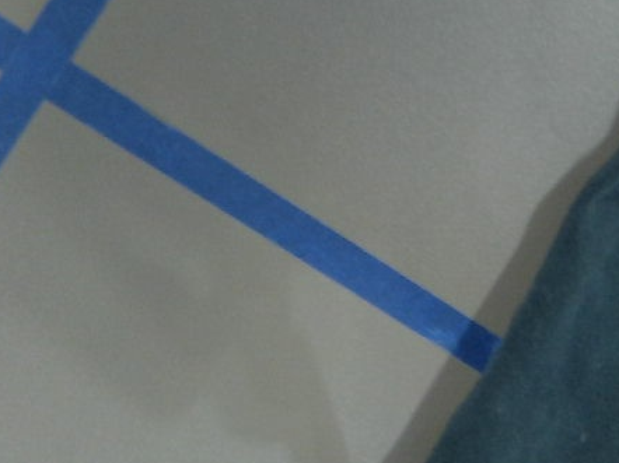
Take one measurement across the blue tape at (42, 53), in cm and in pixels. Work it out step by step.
Physical size ~ 1.0 cm
Edges: (26, 35), (67, 62)
Size in the image = sqrt((67 - 26)**2 + (62 - 35)**2) = 49 px
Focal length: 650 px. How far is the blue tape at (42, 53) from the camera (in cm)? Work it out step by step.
Distance = focal length * physical size / size in the image = 650 * 1.0 / 49 = 13.3 cm
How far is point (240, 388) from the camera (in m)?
0.155
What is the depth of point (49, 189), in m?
0.144
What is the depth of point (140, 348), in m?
0.151
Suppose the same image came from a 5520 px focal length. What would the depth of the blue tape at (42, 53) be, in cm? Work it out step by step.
Distance = focal length * physical size / size in the image = 5520 * 1.0 / 49 = 112.7 cm
